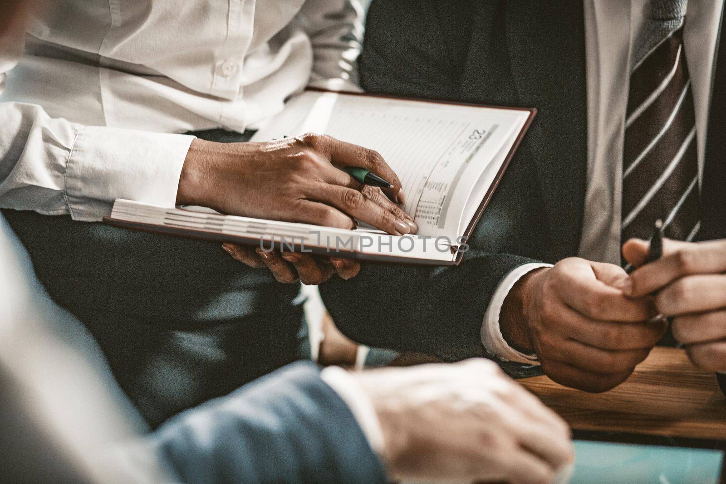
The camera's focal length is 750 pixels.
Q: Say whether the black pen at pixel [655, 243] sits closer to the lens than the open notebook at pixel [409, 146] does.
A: yep
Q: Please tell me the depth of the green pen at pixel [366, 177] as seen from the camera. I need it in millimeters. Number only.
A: 506
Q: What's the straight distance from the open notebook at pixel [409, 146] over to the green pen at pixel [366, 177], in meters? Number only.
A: 0.049
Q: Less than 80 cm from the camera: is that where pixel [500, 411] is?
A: yep
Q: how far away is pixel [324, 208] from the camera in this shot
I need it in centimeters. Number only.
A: 48.0
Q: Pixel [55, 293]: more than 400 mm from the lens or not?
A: yep
